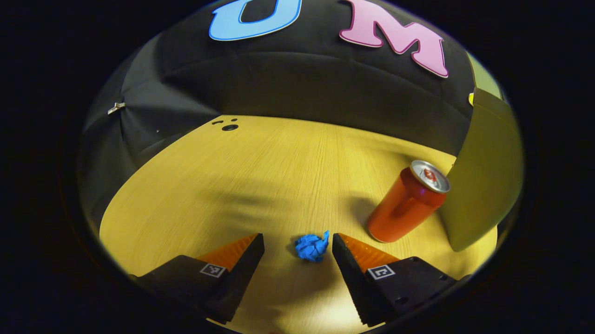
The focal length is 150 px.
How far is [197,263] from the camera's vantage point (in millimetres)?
63

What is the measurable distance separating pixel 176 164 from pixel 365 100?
550 mm

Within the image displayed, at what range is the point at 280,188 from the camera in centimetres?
23.6

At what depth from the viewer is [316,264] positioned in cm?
13.8

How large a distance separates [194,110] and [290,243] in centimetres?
61.8

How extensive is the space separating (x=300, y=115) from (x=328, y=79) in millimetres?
172

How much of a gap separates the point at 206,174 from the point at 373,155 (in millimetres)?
388

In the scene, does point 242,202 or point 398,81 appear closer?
point 242,202

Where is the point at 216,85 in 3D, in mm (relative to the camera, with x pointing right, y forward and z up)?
(-281, 377, 334)

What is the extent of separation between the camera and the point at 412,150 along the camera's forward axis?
40.4cm

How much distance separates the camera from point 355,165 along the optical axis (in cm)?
30.6

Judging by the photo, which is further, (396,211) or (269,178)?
(269,178)

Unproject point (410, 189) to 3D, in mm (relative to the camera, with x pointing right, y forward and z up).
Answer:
(105, 109, -21)

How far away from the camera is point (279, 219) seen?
0.618 feet

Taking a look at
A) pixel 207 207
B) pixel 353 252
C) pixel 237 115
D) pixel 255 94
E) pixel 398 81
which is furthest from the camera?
pixel 237 115

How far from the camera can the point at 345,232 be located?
175 mm

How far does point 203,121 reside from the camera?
49.4 centimetres
